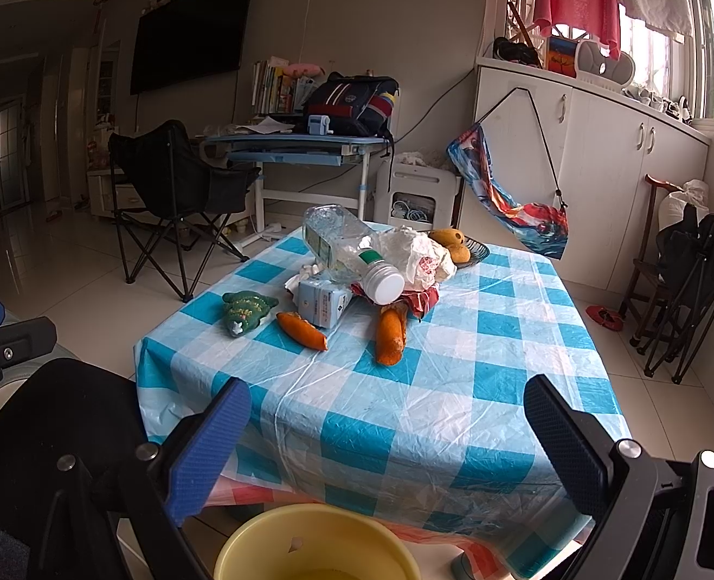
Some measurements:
Would you say pixel (307, 452) or pixel (481, 167) is farther from the camera?
[A] pixel (307, 452) [B] pixel (481, 167)
-> B
Which is nearer to the camera, would you say: pixel (465, 560) or pixel (428, 433)?
[A] pixel (428, 433) [B] pixel (465, 560)
-> A
Find the distance between pixel (613, 242) and the camera.
[A] 118.1 cm [B] 67.3 cm [C] 207.1 cm
-> A
what's the real distance pixel (307, 452) to pixel (465, 560)
[A] 24.3 cm [B] 37.8 cm
-> B
